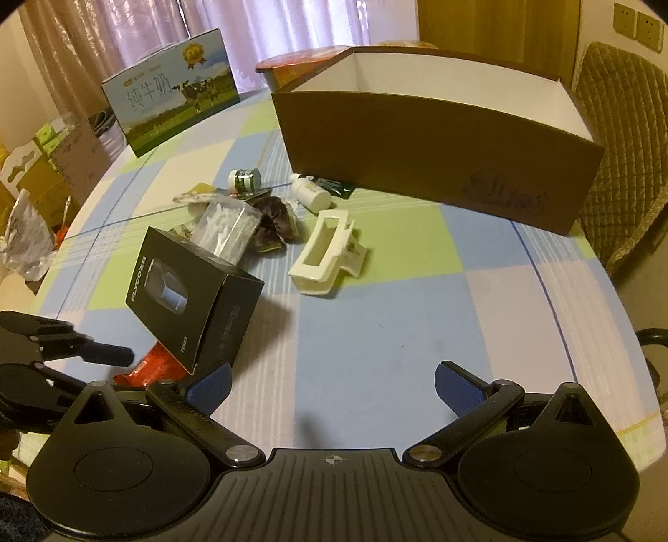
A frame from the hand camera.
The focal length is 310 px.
Q1. Need to know if the surface at (535, 97) is further from the camera than the open brown cardboard box at (439, 138).
A1. Yes.

Q2. Estimate depth: the surface at (559, 302).
A2. Approx. 22.1 centimeters.

Q3. Please give distance of the open brown cardboard box at (439, 138) from the surface at (559, 302).
A3. Approx. 18.4 centimeters.

Q4. What distance is the surface at (122, 317) from the camera at?
A4. Approx. 29.1 centimeters.

